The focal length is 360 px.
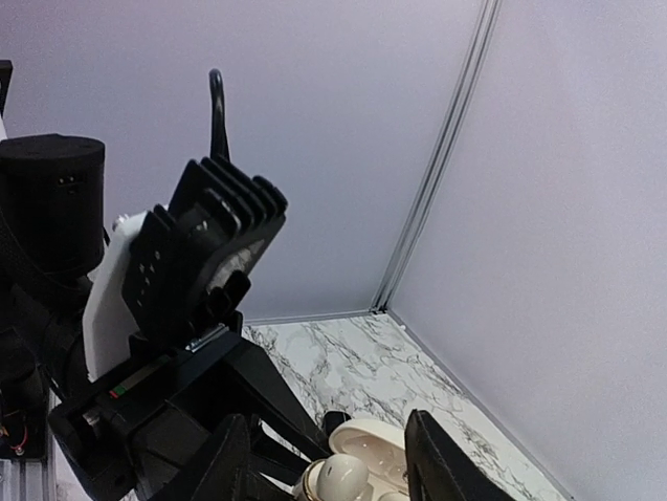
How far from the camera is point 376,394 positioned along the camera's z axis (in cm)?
59.6

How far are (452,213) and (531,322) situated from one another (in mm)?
294

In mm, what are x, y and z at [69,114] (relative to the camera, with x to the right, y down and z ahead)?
(-374, -193, 393)

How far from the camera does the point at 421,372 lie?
2.258 feet

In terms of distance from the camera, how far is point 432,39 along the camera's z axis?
639 mm

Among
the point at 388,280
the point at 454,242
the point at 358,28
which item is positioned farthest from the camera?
the point at 388,280

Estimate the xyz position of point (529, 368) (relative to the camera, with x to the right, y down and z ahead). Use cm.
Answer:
(36.9, 22.1, 58.8)

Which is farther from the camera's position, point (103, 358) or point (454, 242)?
point (454, 242)

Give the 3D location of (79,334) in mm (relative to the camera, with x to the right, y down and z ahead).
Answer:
(-113, 38, 130)

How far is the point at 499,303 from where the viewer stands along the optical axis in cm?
65.7

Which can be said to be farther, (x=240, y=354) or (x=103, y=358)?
(x=240, y=354)

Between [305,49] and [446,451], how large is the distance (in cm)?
59.7

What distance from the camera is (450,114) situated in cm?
75.7

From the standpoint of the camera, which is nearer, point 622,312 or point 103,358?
point 103,358

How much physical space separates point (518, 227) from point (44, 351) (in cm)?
70.8

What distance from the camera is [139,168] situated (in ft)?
1.603

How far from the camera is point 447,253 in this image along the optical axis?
30.54 inches

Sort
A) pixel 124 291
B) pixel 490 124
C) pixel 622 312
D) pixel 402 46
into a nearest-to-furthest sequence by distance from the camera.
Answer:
pixel 124 291
pixel 622 312
pixel 402 46
pixel 490 124

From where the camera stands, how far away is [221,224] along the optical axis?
0.078 m

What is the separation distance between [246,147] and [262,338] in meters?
0.339

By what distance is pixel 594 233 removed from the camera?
1.647 feet

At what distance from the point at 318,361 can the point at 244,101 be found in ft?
1.522

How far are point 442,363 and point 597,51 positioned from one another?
2.317 ft
